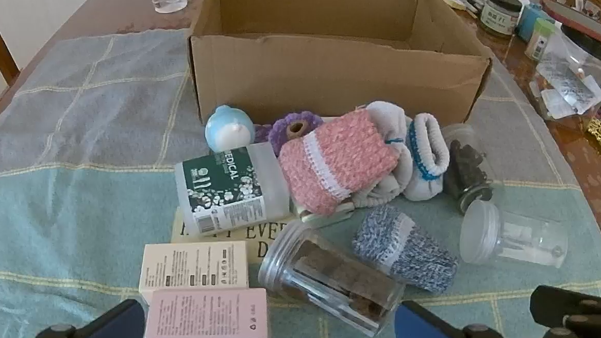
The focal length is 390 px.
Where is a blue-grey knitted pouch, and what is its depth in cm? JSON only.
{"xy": [402, 249], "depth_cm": 25.2}
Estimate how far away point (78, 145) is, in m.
0.373
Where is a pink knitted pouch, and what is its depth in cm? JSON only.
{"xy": [333, 162], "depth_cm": 27.9}
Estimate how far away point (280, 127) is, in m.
0.338
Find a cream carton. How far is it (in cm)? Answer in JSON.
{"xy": [194, 271], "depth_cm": 26.5}
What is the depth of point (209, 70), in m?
0.334
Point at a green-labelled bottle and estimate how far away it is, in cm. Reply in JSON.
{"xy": [229, 188], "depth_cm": 28.8}
